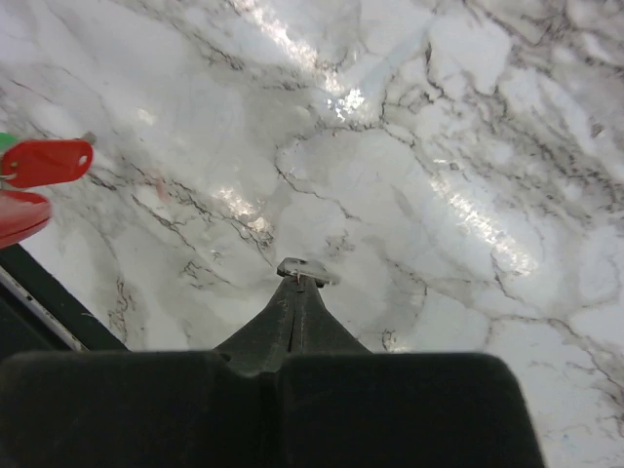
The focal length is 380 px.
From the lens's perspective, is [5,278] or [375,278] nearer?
[375,278]

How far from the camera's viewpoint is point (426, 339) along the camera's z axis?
216 millimetres

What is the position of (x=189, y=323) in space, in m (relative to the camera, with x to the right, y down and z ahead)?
(-0.075, 0.053, 0.231)

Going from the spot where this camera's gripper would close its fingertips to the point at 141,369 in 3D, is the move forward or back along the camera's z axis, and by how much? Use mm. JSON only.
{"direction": "back", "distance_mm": 116}

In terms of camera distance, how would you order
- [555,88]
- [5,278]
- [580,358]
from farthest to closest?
[5,278] > [580,358] > [555,88]

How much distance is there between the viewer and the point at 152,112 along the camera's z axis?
21.1 centimetres

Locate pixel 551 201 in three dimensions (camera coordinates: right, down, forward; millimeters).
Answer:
(122, -18, 196)

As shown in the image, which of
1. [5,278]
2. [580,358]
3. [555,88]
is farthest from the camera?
[5,278]

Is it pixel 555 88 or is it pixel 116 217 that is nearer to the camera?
pixel 555 88

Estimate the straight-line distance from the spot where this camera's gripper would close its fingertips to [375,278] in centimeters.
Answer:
7.6

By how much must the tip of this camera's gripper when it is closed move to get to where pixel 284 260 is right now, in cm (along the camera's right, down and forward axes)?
(-1.1, -0.6, 6.8)

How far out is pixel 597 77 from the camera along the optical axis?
184 mm

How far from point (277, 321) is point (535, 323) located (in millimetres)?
171

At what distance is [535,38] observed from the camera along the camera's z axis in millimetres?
184

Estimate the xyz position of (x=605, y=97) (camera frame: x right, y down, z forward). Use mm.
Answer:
(142, -68, 185)

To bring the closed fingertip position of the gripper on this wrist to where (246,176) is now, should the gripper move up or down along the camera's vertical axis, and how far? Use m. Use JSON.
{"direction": "up", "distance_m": 0.052}

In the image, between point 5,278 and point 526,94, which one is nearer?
point 526,94

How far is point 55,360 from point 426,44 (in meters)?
0.205

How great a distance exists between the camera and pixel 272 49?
19.8cm

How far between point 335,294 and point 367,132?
0.297 ft

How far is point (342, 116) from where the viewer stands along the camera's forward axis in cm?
20.0

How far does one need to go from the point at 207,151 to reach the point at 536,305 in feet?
0.652

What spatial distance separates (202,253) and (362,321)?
0.328 ft

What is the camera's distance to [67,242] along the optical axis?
230mm

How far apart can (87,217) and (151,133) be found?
0.216ft

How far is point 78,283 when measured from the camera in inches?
9.22

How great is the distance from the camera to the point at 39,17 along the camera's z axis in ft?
0.685
